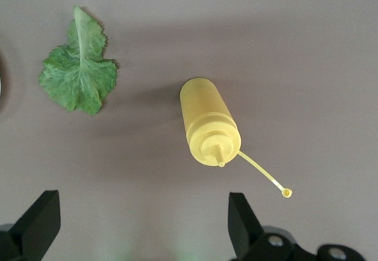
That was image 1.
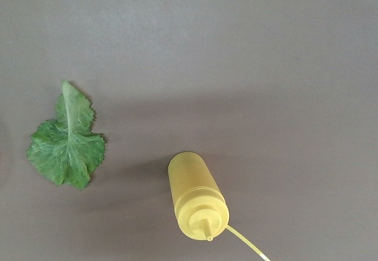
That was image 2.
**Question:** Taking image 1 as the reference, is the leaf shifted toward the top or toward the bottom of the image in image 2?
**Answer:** Toward the bottom.

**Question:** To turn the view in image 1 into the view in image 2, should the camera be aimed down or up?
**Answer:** Up.

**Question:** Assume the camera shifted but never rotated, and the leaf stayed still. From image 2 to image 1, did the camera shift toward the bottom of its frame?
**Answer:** Yes.

